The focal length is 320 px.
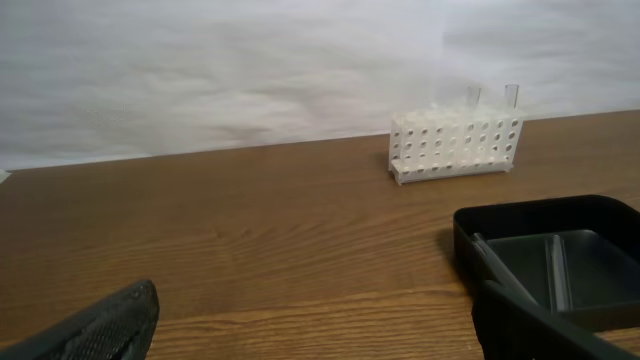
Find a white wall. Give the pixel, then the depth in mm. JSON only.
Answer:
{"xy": [201, 70], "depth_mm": 549}

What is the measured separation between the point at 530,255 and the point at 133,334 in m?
0.37

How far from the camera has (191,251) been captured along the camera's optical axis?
1.239 ft

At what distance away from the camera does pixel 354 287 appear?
317mm

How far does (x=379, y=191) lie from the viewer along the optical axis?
46.4 cm

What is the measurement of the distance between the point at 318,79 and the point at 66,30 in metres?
0.41

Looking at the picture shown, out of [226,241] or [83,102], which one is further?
[83,102]

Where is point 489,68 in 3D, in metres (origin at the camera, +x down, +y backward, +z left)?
(-0.211, -0.604, -0.329)

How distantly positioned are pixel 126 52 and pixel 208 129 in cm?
17.6

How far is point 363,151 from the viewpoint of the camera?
1.907 feet

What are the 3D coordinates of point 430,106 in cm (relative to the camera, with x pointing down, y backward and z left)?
(-14.4, -62.7, -22.5)

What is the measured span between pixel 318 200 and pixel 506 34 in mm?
462

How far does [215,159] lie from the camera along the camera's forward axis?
1.929 ft

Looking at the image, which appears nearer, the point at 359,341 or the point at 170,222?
the point at 359,341

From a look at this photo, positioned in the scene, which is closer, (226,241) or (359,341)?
(359,341)

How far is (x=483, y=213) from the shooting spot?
342mm

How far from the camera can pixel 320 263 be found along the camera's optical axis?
1.144ft

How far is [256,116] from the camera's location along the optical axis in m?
0.60
